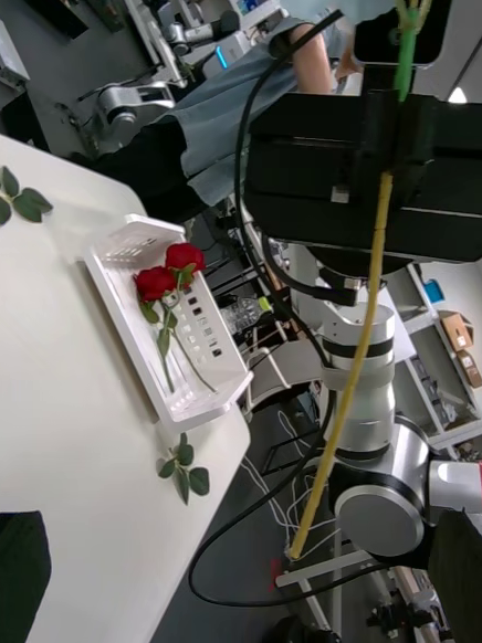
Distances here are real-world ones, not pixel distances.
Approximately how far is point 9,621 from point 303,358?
1.94 metres

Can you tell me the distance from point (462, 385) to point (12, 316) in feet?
17.02

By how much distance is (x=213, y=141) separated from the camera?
132.2cm

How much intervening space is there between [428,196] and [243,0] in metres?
6.62

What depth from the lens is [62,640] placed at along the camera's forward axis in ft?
1.36

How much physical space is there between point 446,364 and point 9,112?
4.72 meters

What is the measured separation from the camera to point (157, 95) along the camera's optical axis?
2057 millimetres

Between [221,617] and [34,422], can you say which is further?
[221,617]

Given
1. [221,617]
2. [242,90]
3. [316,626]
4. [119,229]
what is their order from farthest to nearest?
[316,626] → [221,617] → [242,90] → [119,229]

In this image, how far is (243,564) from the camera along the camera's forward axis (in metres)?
2.35

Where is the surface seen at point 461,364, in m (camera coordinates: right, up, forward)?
(2.457, -0.474, 4.816)

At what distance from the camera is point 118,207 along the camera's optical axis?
3.240ft

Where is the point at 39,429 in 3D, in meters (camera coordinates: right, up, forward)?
(-0.231, -0.124, 0.498)

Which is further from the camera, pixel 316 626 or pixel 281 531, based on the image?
pixel 281 531

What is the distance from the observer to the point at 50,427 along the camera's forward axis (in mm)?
516

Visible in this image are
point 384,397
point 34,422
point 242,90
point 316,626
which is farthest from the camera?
point 316,626

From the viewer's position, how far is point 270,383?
1957 mm

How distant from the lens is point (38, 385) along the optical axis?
525mm

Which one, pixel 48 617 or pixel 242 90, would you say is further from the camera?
pixel 242 90

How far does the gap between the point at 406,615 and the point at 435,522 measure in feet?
7.65

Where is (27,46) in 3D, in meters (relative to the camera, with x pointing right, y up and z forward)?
(-1.366, 1.759, 2.693)

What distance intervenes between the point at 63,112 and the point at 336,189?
2671 millimetres

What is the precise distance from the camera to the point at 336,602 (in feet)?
8.86
